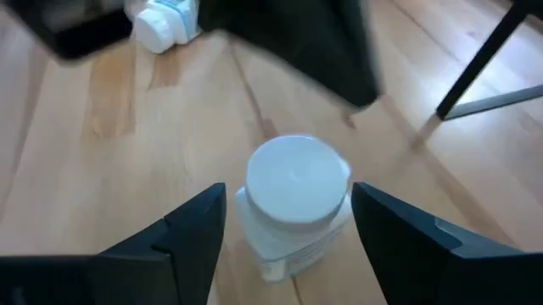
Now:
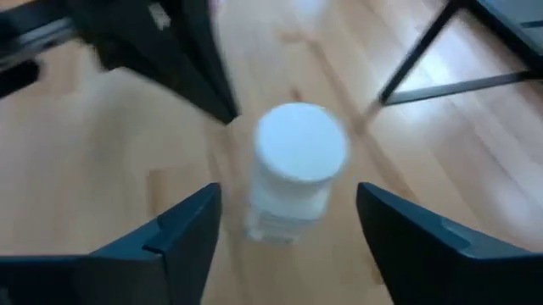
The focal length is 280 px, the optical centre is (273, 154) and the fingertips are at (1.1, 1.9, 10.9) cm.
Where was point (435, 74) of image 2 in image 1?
[500, 83]
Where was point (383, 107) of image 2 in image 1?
[442, 122]
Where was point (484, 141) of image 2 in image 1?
out of view
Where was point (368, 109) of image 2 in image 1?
[425, 126]
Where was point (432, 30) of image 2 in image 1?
[493, 40]
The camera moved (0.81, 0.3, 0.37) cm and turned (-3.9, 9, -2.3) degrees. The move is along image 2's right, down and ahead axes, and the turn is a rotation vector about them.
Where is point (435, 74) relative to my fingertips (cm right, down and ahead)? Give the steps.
Match in image 1: (500, 83)
Lens distortion: small
Without the rotation = (500, 83) rotated by (3.9, -9, 2.3) degrees = (441, 79)
Disparity in x = 441 - 435 = 6 px, too small to triangulate
Estimated depth ~ 28.1 cm
Right of the camera ~ 16.6 cm
Down from the camera ~ -8.1 cm
Offset = (right, down, depth) - fingertips = (16.6, -8.1, 28.1) - (1.1, 1.9, 10.9) = (15.5, -10.0, 17.2) cm
If I closed now, would that point be between the fingertips? no
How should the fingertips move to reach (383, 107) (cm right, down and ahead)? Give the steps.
Match in image 1: (442, 122)
Lens distortion: small
Without the rotation = (442, 122) rotated by (3.9, -9, 2.3) degrees = (389, 111)
Disparity in x = 389 - 383 = 6 px, too small to triangulate
Estimated depth ~ 24.9 cm
Right of the camera = (x - centre x) * depth / focal length = (383 - 273) * 24.9 / 280 = 9.8 cm
Down from the camera = (y - centre y) * depth / focal length = (107 - 154) * 24.9 / 280 = -4.2 cm
Offset = (right, down, depth) - fingertips = (9.8, -4.2, 24.9) - (1.1, 1.9, 10.9) = (8.7, -6.1, 14.0) cm
If I closed now, would that point be between the fingertips? no
